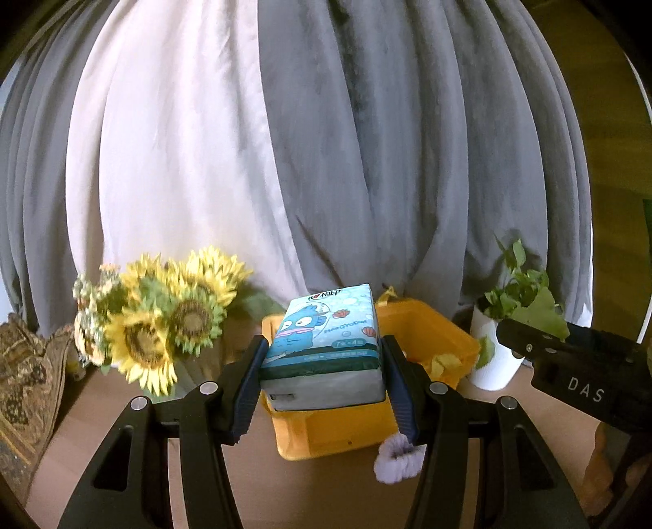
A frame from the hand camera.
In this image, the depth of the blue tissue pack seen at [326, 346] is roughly 100 mm.
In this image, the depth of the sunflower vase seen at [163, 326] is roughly 204 mm.
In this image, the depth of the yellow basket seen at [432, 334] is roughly 385 mm.
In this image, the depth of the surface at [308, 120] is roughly 344 mm.
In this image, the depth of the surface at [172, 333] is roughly 212 mm.
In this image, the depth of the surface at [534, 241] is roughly 362 mm.
